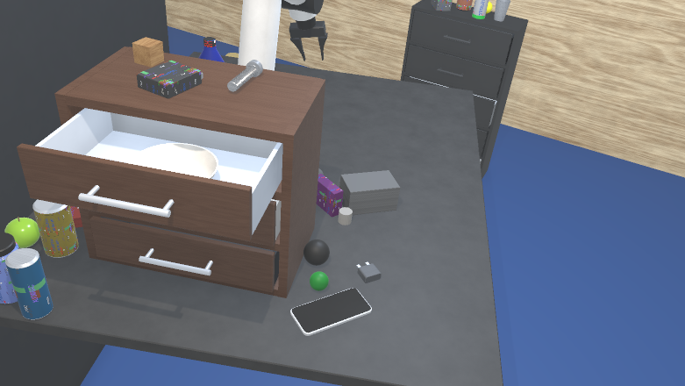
closest between the spot at column 78, row 179 and the spot at column 352, row 178: the spot at column 78, row 179
distance from camera to the box at column 168, row 79: 40.8 in
larger camera distance the cap at column 345, row 216 or the phone at column 330, row 311: the cap
farther target (the spot at column 204, row 277, the spot at column 336, row 155): the spot at column 336, row 155
the spot at column 518, row 37 range from camera: 106.1 in
the spot at column 298, row 75 range from camera: 45.9 in
lens-to-spot at column 392, row 340 distance: 43.5 in
